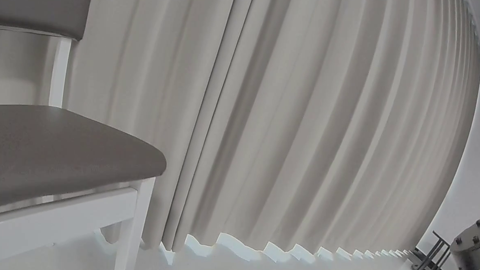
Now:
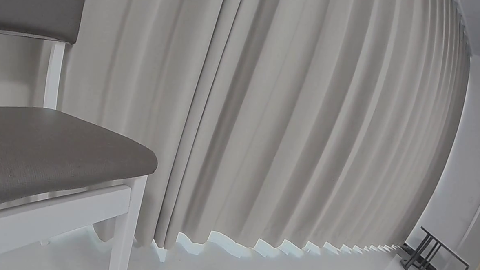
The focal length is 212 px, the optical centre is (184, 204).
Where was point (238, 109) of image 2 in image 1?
[250, 109]
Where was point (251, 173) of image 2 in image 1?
[263, 175]
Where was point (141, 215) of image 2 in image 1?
[149, 218]
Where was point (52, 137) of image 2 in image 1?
[53, 135]
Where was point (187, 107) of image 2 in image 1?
[197, 107]
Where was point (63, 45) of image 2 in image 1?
[69, 41]
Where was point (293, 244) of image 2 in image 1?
[304, 249]
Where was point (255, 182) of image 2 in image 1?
[266, 184]
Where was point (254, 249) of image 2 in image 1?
[264, 253]
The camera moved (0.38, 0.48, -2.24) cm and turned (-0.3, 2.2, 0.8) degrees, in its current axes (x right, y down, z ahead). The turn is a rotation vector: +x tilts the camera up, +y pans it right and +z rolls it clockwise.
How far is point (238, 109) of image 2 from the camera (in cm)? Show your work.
In image 1: (250, 109)
Lens distortion: too large to triangulate
Depth by eye ≈ 64.6 cm
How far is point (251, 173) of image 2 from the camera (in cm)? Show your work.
In image 1: (263, 175)
Lens distortion: small
Corrected for the turn = (263, 175) rotated by (0.3, -2.2, -0.8) degrees = (253, 173)
Shift in x = 253 − 251 = 2 px, too small to triangulate
Depth by eye ≈ 82.7 cm
